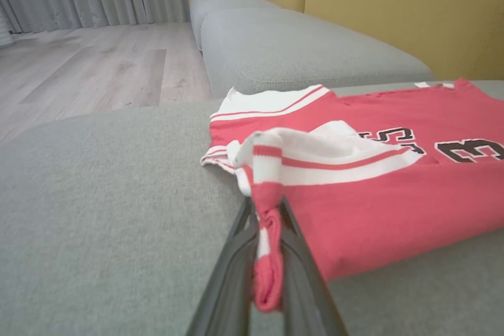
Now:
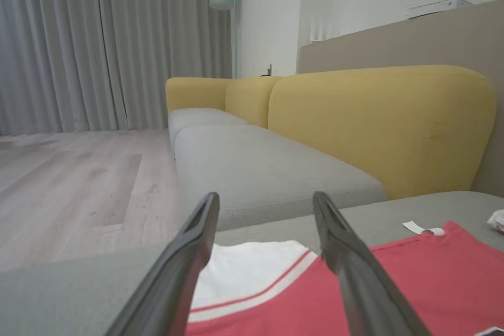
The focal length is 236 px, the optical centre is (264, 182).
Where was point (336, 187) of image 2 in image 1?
[381, 66]
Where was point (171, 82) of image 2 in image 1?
out of view
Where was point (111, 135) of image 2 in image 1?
[132, 30]
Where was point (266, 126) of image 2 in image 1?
[302, 9]
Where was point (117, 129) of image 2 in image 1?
[136, 23]
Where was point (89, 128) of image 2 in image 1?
[108, 23]
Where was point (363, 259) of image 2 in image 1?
on the gripper
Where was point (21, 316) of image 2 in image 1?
[97, 134]
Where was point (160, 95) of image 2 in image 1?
out of view
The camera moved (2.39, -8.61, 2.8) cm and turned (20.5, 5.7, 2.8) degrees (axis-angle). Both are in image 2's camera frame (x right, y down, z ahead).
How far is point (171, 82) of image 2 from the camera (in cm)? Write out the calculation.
In image 1: out of view, so can't triangulate
Estimated depth ≈ 246.3 cm
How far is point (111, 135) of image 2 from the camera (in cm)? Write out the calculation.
In image 1: (132, 30)
Lens distortion: small
With the camera's turn undone = (132, 30) rotated by (-20.5, -5.7, -2.8) degrees = (116, 132)
Parallax in x = 116 - 111 = 5 px, too small to triangulate
Estimated depth ≈ 272.0 cm
